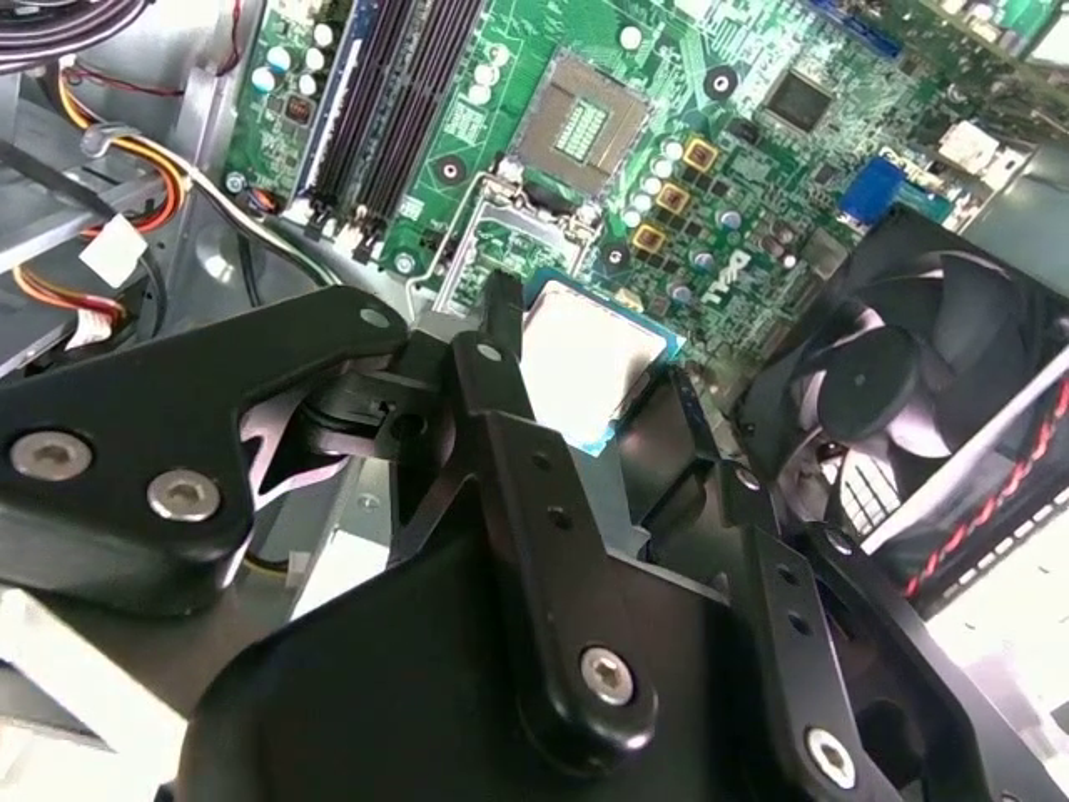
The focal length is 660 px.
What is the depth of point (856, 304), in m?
0.218
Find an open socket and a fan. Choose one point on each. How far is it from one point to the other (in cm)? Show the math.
Open socket: pixel (587, 127), depth ≈ 24.8 cm
Fan: pixel (871, 383), depth ≈ 19.0 cm
Difference across the image ≈ 12.4 cm
Depth difference = 24.8 − 19.0 = 5.8 cm
Distance = √(difference across the image² + depth difference²) = √(12.4² + 5.8²) = 13.7 cm
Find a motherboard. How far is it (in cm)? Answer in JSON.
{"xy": [752, 152], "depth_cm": 25.2}
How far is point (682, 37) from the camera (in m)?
0.233
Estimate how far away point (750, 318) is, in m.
0.289
